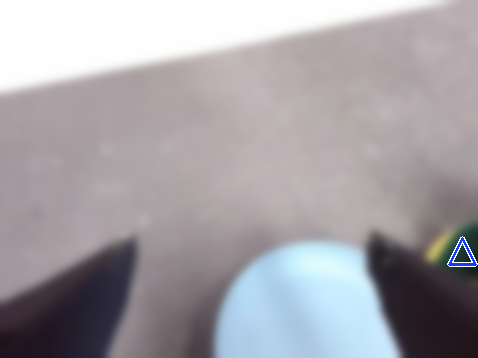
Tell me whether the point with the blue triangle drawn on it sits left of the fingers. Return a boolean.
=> false
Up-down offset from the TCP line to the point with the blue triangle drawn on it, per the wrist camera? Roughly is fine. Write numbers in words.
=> down: fourteen centimetres
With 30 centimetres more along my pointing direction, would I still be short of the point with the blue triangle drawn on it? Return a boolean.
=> false
